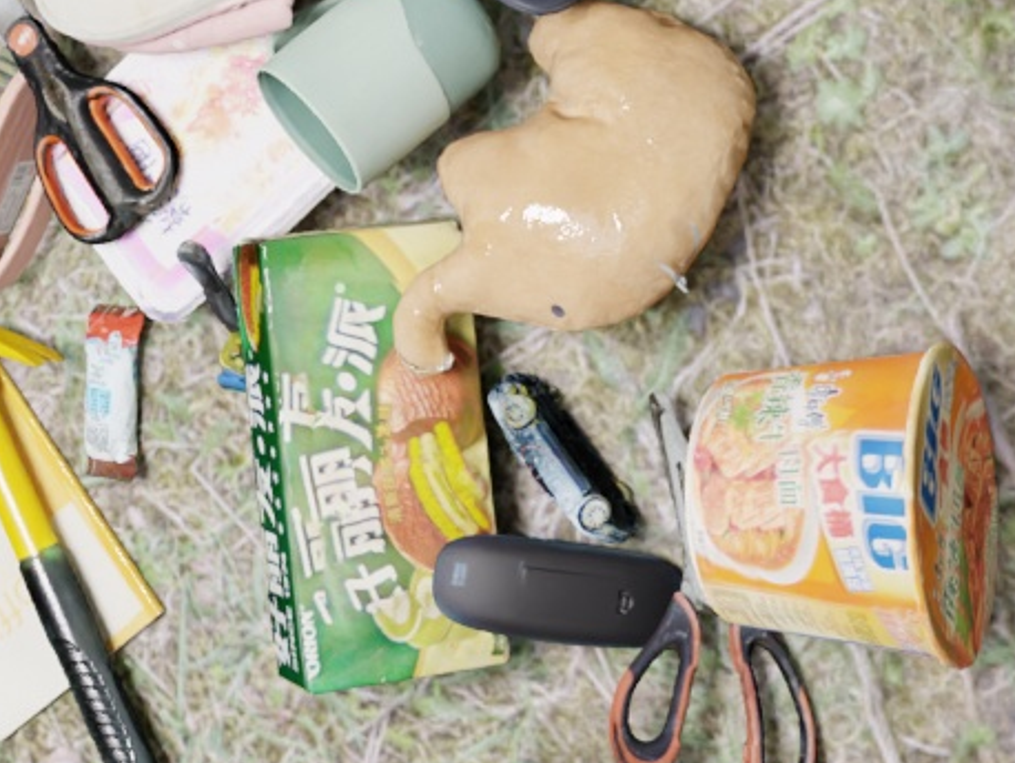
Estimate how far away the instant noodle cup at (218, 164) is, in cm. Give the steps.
Opposite edges: (183, 52), (183, 321)
True span ≈ 15.2 cm
Apparent span = 321 - 52 = 269 px
Focal length ≈ 2030 px
Distance = focal length · true span / apparent span = 2030 · 15.2 / 269 = 114.7 cm
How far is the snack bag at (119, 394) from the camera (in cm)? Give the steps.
Opposite edges: (117, 305), (110, 478)
True span ≈ 10.2 cm
Apparent span = √((117 - 110)² + (478 - 305)²) = 173 px
Distance = focal length · true span / apparent span = 2030 · 10.2 / 173 = 119.7 cm
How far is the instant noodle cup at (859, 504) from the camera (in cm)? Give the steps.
Opposite edges: (945, 341), (947, 665)
True span ≈ 15.4 cm
Apparent span = √((947 - 945)² + (665 - 341)²) = 324 px
Distance = focal length · true span / apparent span = 2030 · 15.4 / 324 = 96.5 cm
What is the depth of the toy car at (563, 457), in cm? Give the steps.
Opposite edges: (504, 375), (617, 542)
True span ≈ 10.6 cm
Apparent span = √((617 - 504)² + (542 - 375)²) = 202 px
Distance = focal length · true span / apparent span = 2030 · 10.6 / 202 = 106.5 cm
